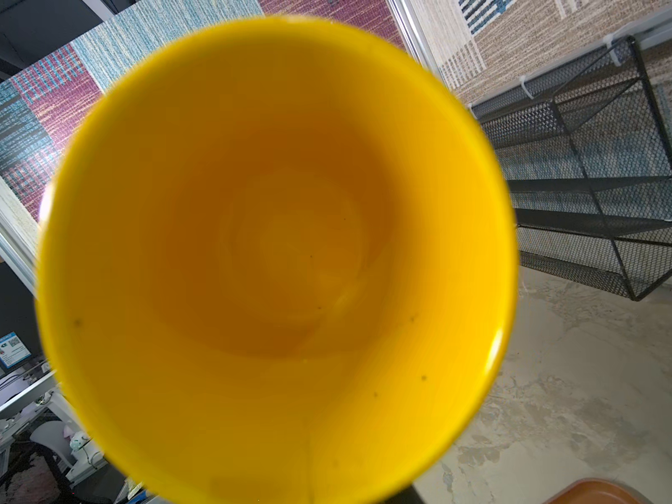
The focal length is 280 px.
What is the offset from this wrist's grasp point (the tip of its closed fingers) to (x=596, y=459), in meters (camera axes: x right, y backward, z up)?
(0.321, -0.269, -0.187)

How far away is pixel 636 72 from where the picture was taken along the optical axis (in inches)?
14.49

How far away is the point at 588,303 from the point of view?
1.814 ft

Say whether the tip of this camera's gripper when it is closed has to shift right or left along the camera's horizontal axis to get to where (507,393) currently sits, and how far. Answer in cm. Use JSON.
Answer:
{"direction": "right", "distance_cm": 28.9}

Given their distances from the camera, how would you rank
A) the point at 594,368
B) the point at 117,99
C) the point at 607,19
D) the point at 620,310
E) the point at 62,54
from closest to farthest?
the point at 117,99 → the point at 607,19 → the point at 594,368 → the point at 620,310 → the point at 62,54

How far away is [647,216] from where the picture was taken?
476 mm

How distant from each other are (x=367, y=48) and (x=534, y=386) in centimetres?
57.3

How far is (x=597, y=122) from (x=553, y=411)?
430mm

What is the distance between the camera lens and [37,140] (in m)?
0.580

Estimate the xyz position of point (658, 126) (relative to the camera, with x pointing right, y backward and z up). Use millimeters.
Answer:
(405, -377, 149)

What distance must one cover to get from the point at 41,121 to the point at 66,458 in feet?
4.115

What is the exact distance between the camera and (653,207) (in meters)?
0.467

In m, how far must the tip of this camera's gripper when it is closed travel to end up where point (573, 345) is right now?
0.579

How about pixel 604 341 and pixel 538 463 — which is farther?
pixel 604 341

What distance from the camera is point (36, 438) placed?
3.821ft

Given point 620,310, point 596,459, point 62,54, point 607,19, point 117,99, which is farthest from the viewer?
point 62,54

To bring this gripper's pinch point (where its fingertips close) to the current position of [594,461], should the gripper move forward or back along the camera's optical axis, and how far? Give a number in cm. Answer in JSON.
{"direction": "forward", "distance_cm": 26.8}

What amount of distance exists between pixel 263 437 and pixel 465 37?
748mm

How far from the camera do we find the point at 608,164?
0.498 meters

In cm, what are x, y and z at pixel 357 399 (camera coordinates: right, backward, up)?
(0.5, -7.3, -3.5)

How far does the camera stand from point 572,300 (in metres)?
0.576

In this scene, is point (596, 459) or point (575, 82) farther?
point (575, 82)

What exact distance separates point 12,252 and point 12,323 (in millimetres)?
189

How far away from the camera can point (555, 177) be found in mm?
594

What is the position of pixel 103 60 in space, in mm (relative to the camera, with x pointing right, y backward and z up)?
(-503, -583, 387)

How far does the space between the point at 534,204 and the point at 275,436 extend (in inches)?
30.50

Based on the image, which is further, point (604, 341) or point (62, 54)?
point (62, 54)
